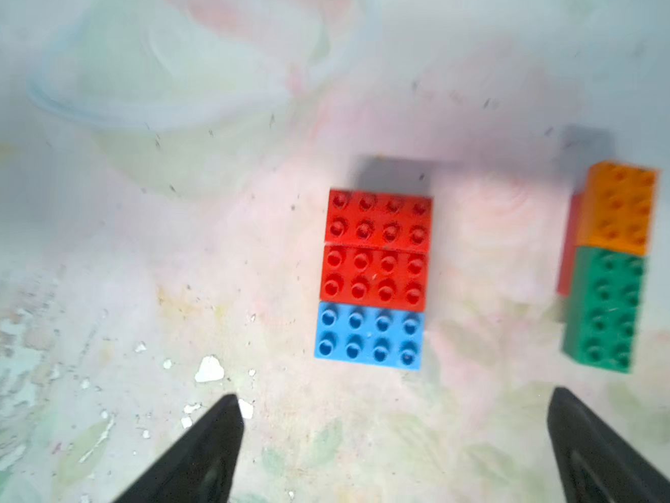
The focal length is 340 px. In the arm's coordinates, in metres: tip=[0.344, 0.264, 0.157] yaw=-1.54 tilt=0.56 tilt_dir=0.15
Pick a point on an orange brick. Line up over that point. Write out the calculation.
Orange brick: at (620, 187)
Where the gripper would land: (401, 319)
Gap right in the picture ≈ 0.127 m
Gap up in the picture ≈ 0.073 m
Picture right, in the arm's axes = (cos(yaw), sin(yaw)) = (cos(-1.54), sin(-1.54)) = (0.031, -1.000)
Picture up, in the arm's axes = (-sin(yaw), cos(yaw)) = (1.000, 0.031)
Move = gap right · picture right + gap up · picture up = 0.127 · (0.031, -1.000) + 0.073 · (1.000, 0.031) = (0.077, -0.125) m
New position = tip + move = (0.344, 0.264) + (0.077, -0.125) = (0.421, 0.139) m
Length of the move = √(0.077² + (-0.125)²) = 0.147 m
Lined up before moving (within 0.02 m)? 0.147 ≥ 0.02, so no
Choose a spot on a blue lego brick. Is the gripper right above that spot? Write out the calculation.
Blue lego brick: at (363, 335)
Where the gripper would land: (401, 319)
Gap right in the picture ≈ -0.022 m
Gap up in the picture ≈ -0.009 m
Picture right, in the arm's axes = (cos(yaw), sin(yaw)) = (cos(-1.54), sin(-1.54)) = (0.031, -1.000)
Picture up, in the arm's axes = (-sin(yaw), cos(yaw)) = (1.000, 0.031)
Move = gap right · picture right + gap up · picture up = -0.022 · (0.031, -1.000) + (-0.009) · (1.000, 0.031) = (-0.010, 0.022) m
New position = tip + move = (0.344, 0.264) + (-0.010, 0.022) = (0.334, 0.286) m
Length of the move = √((-0.010)² + 0.022²) = 0.024 m
Lined up (within 0.02 m)? 0.024 ≥ 0.02, so no
